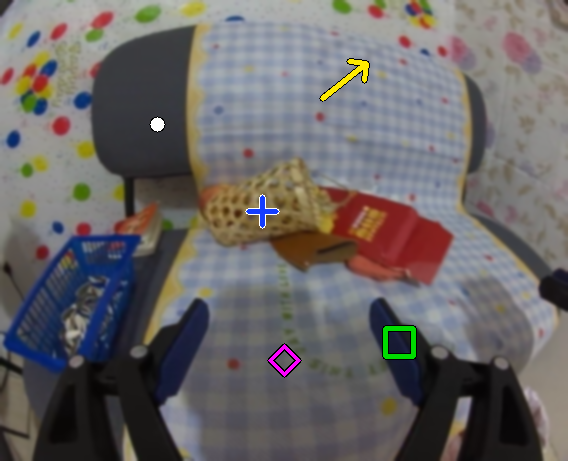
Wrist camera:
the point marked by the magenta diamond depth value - 0.174 m
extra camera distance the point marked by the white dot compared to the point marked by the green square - 0.242 m
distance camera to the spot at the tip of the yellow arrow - 0.338 m
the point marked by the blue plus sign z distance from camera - 0.267 m
